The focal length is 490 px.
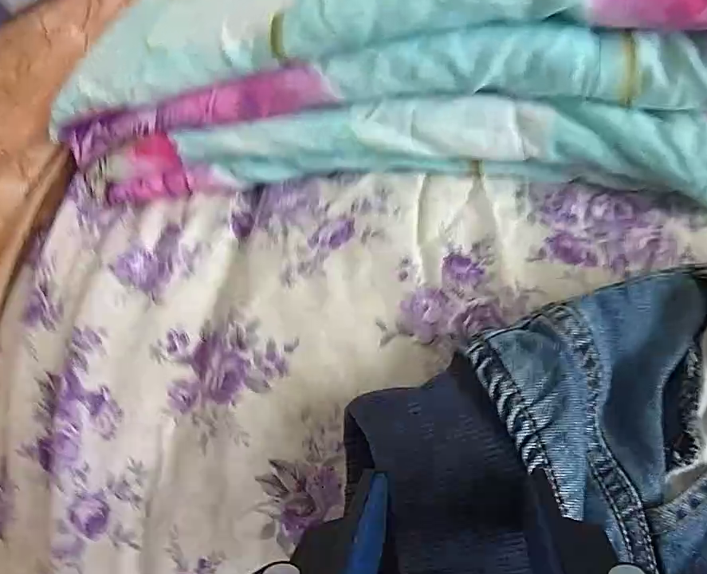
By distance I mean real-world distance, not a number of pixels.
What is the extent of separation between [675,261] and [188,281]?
0.209m

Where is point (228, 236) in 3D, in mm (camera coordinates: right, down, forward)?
(-60, -25, 230)

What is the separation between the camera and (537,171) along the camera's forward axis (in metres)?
0.197

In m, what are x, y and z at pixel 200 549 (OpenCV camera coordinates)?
(-0.056, 0.085, 0.145)

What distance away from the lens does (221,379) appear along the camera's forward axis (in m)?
0.181

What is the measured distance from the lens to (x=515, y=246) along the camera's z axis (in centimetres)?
18.4

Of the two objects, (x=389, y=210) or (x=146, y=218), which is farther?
(x=146, y=218)

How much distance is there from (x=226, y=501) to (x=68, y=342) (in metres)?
0.121

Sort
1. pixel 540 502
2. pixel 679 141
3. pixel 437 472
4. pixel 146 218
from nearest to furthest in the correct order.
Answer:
pixel 540 502 < pixel 437 472 < pixel 679 141 < pixel 146 218

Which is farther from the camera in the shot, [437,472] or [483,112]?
[483,112]

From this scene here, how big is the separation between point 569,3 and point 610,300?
0.110m

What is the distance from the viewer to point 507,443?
11.8 centimetres

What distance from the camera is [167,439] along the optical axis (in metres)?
0.172

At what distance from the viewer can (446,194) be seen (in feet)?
0.674

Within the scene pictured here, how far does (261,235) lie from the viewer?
0.222 m

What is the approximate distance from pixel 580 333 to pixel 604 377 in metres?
0.015

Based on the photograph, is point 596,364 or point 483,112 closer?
point 596,364

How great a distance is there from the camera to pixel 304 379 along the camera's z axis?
0.566 feet

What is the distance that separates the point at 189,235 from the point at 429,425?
0.165 metres

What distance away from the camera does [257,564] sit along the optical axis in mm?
137

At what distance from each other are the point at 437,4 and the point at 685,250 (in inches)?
5.46

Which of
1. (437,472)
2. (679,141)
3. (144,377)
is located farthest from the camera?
(144,377)

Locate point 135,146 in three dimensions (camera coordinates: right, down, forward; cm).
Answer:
(-12.4, -8.1, 25.0)
